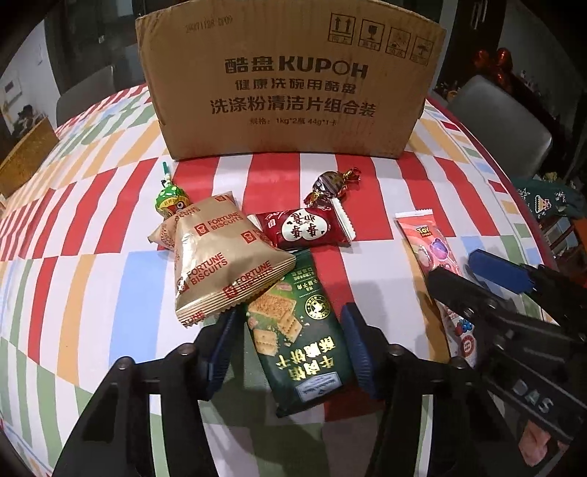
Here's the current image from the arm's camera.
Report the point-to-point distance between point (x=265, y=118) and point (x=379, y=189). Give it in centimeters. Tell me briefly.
I'd say 11 cm.
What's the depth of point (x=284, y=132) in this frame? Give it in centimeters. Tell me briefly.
18 cm.
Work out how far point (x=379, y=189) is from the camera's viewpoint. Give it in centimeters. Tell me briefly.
About 18 cm from the camera.
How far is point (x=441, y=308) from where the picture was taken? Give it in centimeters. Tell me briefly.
Point (x=441, y=308) sits about 12 cm away.
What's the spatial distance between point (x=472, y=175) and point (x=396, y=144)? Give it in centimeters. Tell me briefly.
Just about 14 cm.
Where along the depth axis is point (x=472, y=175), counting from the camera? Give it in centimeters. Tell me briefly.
Approximately 21 cm.
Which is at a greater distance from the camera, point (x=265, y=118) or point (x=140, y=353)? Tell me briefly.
Point (x=265, y=118) is further.
